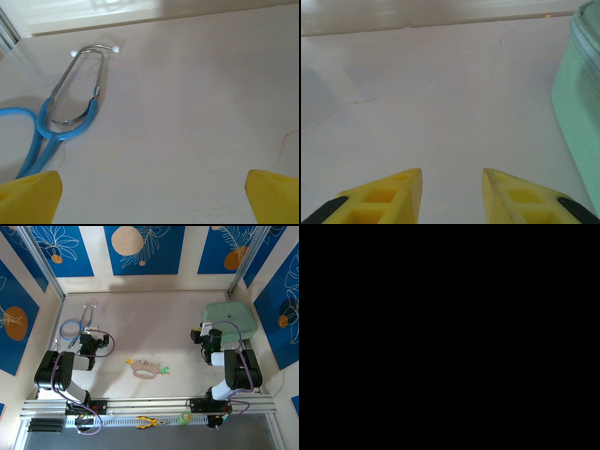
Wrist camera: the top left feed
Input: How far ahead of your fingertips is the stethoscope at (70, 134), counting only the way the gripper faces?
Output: 9.4 cm
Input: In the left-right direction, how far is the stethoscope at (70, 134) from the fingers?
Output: 8.6 cm left
